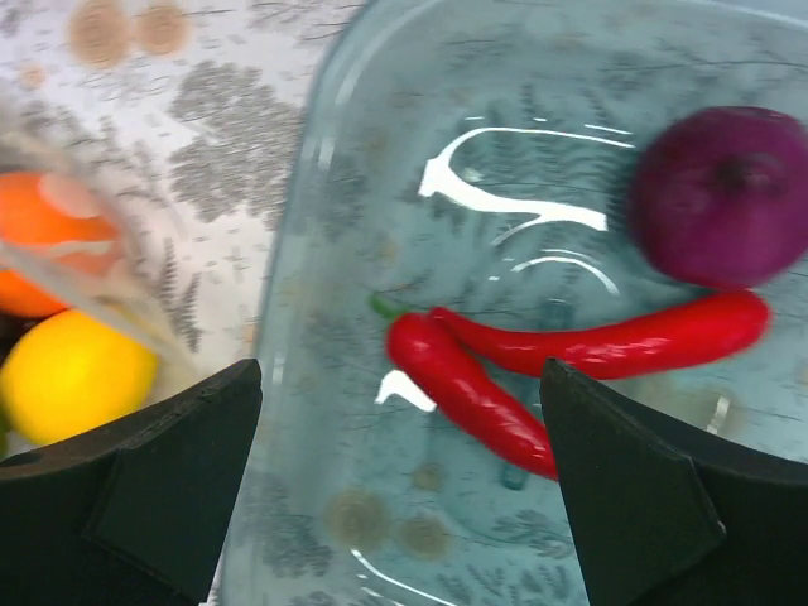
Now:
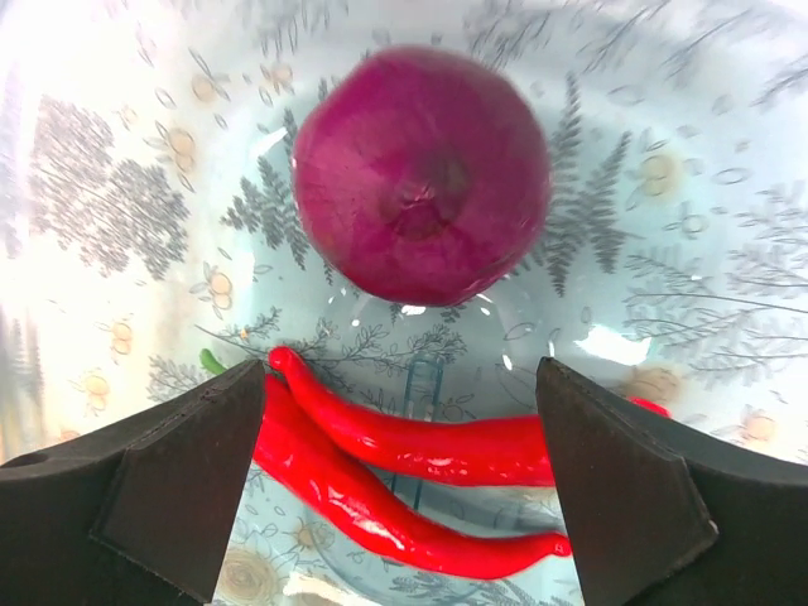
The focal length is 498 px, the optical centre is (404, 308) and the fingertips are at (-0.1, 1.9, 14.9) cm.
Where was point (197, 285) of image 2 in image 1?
[365, 249]
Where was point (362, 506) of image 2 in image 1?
[510, 413]
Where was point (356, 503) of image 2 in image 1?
[505, 410]
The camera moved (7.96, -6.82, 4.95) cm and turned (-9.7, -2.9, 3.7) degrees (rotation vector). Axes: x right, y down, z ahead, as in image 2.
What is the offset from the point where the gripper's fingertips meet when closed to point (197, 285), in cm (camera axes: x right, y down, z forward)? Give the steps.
Match in image 1: (365, 249)
Lens distortion: small
Corrected for the turn = (365, 249) rotated by (9.7, 2.9, -3.7) degrees = (383, 163)
Parallax in x = 383 - 197 = 186 px
Pixels from centre = 383 - 404 = -21 px
Depth = (focal length * move right - pixels from centre * move ahead) / parallax = (498 * 7.96 - (-21) * 4.95) / 186 = (3964.08 - (-103.95)) / 186 = 4068.03 / 186 = 21.9 cm
Right of the camera = (x - centre x) * depth / focal length = (197 - 404) * 21.9 / 498 = -9.1 cm
Down from the camera = (y - centre y) * depth / focal length = (285 - 308) * 21.9 / 498 = -1.0 cm
Offset = (right, down, depth) - fingertips = (-9.1, -1.0, 21.9) - (-0.1, 1.9, 14.9) = (-9.0, -2.9, 7.0) cm
Between the fingers? no
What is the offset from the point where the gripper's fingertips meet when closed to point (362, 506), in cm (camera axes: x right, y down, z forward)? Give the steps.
Match in image 1: (510, 413)
Lens distortion: small
Corrected for the turn = (510, 413) rotated by (9.7, 2.9, -3.7) degrees = (538, 320)
Parallax in y = 320 - 506 = -186 px
Pixels from centre = 320 - 308 = 12 px
Depth = (focal length * move down - pixels from centre * move ahead) / parallax = (498 * (-6.82) - 12 * 4.95) / (-186) = (-3396.36 - 59.4) / (-186) = -3455.76 / (-186) = 18.6 cm
Right of the camera = (x - centre x) * depth / focal length = (362 - 404) * 18.6 / 498 = -1.6 cm
Down from the camera = (y - centre y) * depth / focal length = (506 - 308) * 18.6 / 498 = 7.4 cm
Offset = (right, down, depth) - fingertips = (-1.6, 7.4, 18.6) - (-0.1, 1.9, 14.9) = (-1.5, 5.5, 3.7) cm
Between the fingers? no
